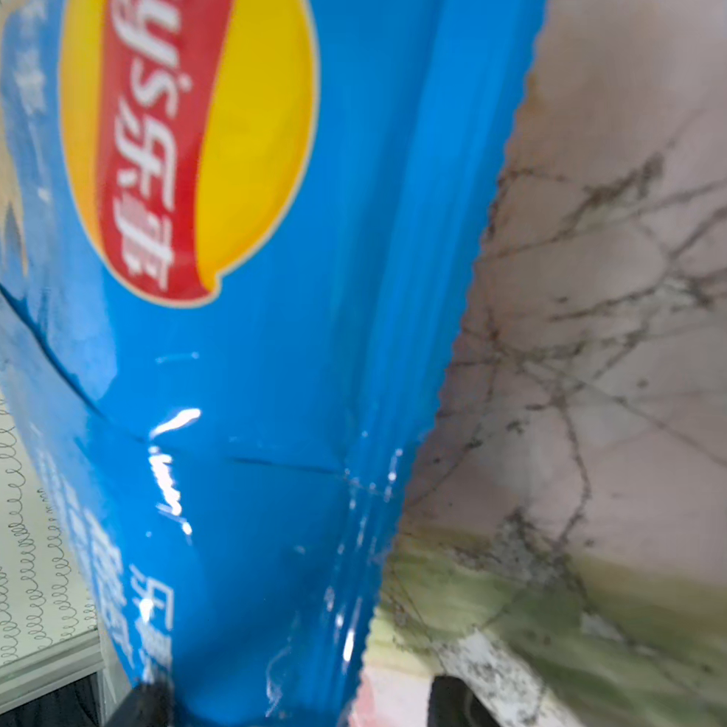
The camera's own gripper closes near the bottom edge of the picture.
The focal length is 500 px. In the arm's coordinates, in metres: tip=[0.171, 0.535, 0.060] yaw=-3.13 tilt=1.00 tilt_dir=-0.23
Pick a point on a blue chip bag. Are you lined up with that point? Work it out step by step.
Blue chip bag: pixel (242, 152)
Going straight down, the gripper lands at: (448, 623)
Offset right in the image ≈ 0.013 m (measured in the arm's xy plane; from this camera angle, the point appears left of the landing spot)
Offset up in the image ≈ 0.086 m
Image right, in the arm's axes = (cos(yaw), sin(yaw)) = (cos(-3.13), sin(-3.13)) = (-1.000, -0.012)
Image up, in the arm's axes = (-sin(yaw), cos(yaw)) = (0.012, -1.000)
Move = offset right * image right + offset up * image up = 0.013 * (-1.000, -0.012) + 0.086 * (0.012, -1.000) = (-0.012, -0.086) m
New position = tip + move = (0.171, 0.535) + (-0.012, -0.086) = (0.159, 0.449) m
Distance to move = sqrt((-0.012)^2 + (-0.086)^2) = 0.087 m
Lined up (within 0.02 m)? 0.087 >= 0.02, so no
